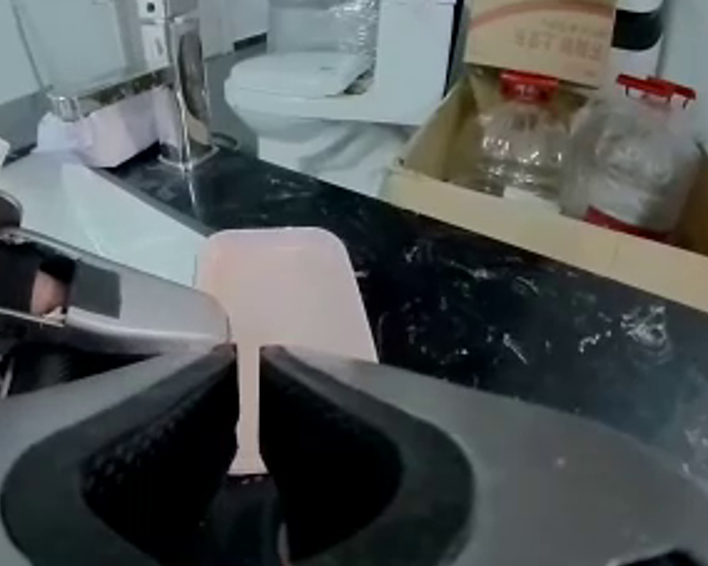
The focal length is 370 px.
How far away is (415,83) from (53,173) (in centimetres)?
78.0

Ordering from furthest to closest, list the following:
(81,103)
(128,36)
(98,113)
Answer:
1. (128,36)
2. (98,113)
3. (81,103)

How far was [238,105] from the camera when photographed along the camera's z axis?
38.39 inches

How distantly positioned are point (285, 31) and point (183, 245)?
1.246 metres

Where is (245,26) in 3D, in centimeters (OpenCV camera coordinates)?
(-85.3, -218.1, 261.9)

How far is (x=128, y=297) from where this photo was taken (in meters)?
0.125

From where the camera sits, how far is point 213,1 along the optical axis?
7.198ft

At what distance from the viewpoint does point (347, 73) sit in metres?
0.932

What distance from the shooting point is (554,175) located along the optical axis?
2.436 ft

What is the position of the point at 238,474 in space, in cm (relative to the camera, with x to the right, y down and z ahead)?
(-5.0, 9.5, 17.8)

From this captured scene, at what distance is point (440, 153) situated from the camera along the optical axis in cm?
73.1

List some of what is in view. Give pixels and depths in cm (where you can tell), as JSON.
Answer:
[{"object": "blade", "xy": [287, 278]}, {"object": "faucet", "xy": [170, 83], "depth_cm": 26.7}]

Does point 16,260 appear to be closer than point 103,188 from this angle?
Yes

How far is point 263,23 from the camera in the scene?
2.775 m

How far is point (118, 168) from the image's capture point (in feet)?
1.085

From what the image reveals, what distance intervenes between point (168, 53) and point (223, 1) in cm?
295.8

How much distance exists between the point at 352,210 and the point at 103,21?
2447mm

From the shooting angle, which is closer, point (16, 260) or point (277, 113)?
point (16, 260)
